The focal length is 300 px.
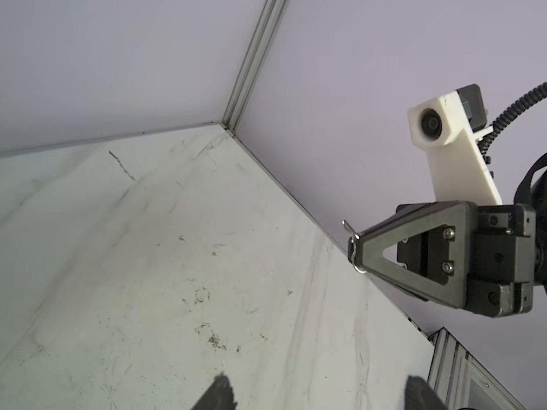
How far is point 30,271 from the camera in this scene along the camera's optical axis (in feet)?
1.349

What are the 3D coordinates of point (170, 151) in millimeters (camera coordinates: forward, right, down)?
(657, -198, -97)

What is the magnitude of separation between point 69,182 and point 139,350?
10.45 inches

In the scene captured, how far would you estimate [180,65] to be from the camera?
630mm

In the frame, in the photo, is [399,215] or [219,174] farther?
[219,174]

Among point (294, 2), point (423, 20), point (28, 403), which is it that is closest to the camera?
point (28, 403)

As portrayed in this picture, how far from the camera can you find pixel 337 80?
0.644m

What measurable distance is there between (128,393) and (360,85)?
602 millimetres

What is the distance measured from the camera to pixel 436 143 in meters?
0.202

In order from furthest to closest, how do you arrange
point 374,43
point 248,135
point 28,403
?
point 248,135 > point 374,43 > point 28,403

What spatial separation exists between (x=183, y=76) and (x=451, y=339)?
0.795 m

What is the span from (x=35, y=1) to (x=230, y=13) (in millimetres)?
307

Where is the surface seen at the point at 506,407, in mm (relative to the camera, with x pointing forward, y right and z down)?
(578, 515, 421)

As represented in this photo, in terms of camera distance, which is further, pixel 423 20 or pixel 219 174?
pixel 219 174

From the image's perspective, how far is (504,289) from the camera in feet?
0.533

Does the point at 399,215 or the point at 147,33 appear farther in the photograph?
the point at 147,33

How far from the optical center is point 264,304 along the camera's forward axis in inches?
20.00

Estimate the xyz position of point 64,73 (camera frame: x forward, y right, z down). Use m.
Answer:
(0.503, -0.292, -0.175)

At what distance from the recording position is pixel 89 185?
20.72 inches

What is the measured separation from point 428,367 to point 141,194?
62.3 cm

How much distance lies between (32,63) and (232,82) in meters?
0.383

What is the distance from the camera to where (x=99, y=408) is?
0.345 metres

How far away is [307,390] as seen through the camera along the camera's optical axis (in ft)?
1.444
